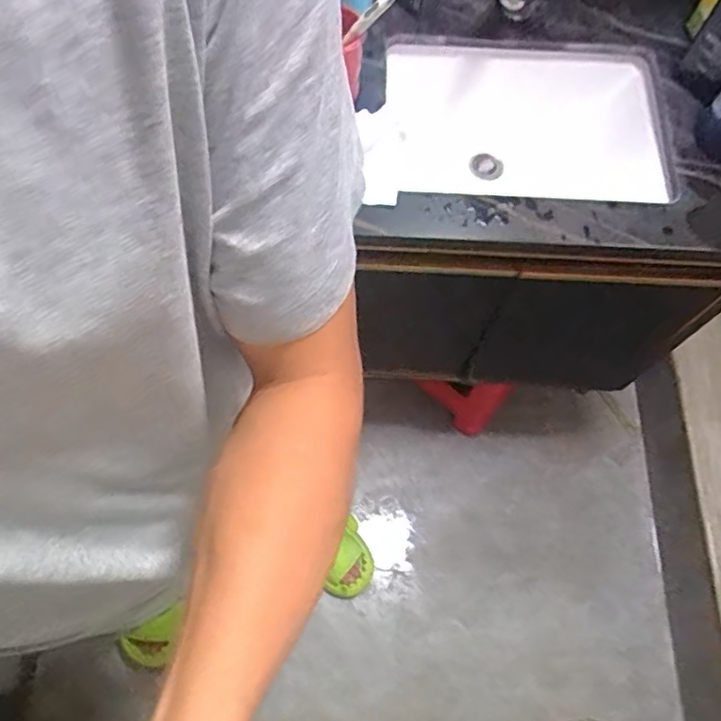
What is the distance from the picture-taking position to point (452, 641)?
1319mm

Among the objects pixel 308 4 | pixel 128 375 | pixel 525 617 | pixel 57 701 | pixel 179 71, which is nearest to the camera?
pixel 179 71

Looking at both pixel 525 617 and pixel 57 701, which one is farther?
pixel 525 617

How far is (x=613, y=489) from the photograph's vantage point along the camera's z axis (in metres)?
1.469

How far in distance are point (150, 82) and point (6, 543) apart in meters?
0.235

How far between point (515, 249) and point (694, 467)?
2.562 ft

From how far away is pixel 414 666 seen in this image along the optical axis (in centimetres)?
129.9

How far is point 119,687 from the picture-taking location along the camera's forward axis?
1219 mm

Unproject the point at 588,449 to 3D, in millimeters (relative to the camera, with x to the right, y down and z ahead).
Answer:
(546, 222, 1490)

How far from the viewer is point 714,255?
86.8 cm

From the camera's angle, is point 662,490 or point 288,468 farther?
point 662,490

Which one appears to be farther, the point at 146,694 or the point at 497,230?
the point at 146,694

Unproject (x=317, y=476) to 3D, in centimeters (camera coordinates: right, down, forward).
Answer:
(-2.2, 5.9, 29.5)

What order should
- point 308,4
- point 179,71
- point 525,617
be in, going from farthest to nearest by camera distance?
1. point 525,617
2. point 308,4
3. point 179,71

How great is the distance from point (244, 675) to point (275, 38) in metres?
0.248

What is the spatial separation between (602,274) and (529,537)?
76.3 centimetres

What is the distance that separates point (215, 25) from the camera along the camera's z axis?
20.6cm

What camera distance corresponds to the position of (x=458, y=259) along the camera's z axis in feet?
2.777

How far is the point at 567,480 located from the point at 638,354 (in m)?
0.473

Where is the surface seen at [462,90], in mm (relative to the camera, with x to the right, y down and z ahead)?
(164, -439, 1064)

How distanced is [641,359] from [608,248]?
1.229 feet

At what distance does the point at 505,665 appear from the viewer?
4.251 ft

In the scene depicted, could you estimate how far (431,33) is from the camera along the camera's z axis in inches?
38.01
